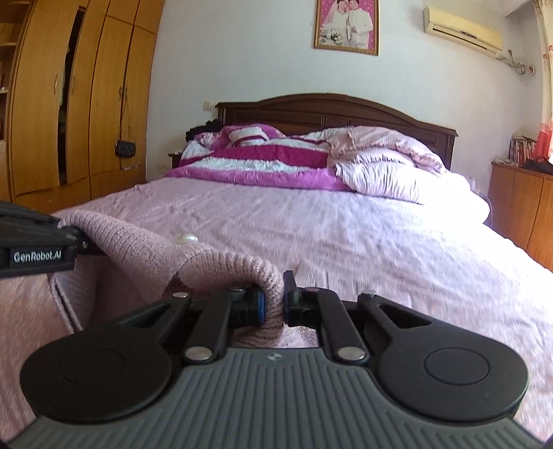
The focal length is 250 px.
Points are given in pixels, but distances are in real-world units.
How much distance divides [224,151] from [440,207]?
1.470 metres

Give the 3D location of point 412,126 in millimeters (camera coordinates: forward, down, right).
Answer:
(1852, -753, 1135)

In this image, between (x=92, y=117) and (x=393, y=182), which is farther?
(x=92, y=117)

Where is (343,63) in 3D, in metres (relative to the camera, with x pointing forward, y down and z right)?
(1.893, -1.316, 0.581)

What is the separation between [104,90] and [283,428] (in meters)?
2.610

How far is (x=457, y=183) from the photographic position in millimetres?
1146

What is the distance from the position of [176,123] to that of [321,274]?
8.190ft

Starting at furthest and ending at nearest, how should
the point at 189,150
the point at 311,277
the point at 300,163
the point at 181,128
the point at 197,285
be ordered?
the point at 181,128
the point at 189,150
the point at 300,163
the point at 311,277
the point at 197,285

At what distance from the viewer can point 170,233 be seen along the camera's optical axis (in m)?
0.583

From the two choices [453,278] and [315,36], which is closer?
[453,278]

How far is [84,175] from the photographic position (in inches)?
69.15

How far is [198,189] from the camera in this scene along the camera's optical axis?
1.142 metres

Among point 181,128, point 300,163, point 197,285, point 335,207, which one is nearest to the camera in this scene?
point 197,285

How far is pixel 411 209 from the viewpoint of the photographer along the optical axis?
1054mm

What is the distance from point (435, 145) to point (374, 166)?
1124mm

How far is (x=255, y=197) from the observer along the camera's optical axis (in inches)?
41.34

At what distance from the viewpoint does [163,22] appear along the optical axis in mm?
2104

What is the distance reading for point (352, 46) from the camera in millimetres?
1823

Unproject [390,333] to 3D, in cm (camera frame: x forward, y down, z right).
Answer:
(6.2, 3.3, 3.2)

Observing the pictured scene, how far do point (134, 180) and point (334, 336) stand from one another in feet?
9.398

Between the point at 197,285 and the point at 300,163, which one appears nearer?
the point at 197,285

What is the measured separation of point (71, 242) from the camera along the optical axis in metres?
0.114

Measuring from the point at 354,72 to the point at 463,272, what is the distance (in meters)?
1.986
